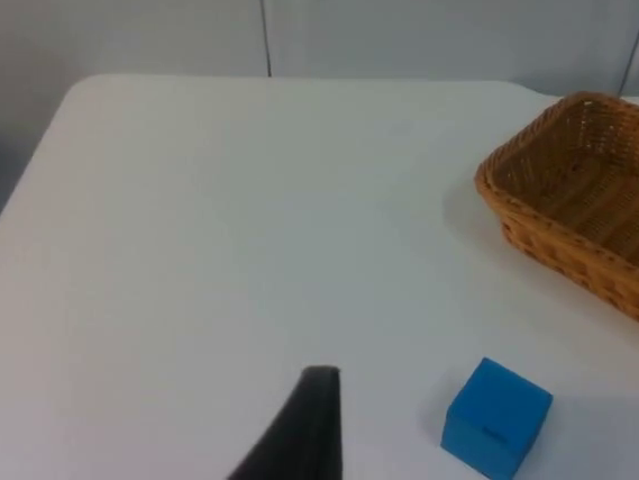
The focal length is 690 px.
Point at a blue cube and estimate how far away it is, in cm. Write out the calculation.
Location: (495, 416)
Opposite edges: (455, 398), (532, 443)
Span in the image = √((532 - 455)² + (443 - 398)²) = 89 px
True span ≈ 5.2 cm
Depth = focal length × true span / span in the image = 690 × 5.2 / 89 = 40.3 cm
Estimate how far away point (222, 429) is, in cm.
46.5
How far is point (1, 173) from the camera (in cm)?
86.5
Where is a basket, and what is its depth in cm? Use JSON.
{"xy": [558, 251], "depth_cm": 53.9}
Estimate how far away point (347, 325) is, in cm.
52.8
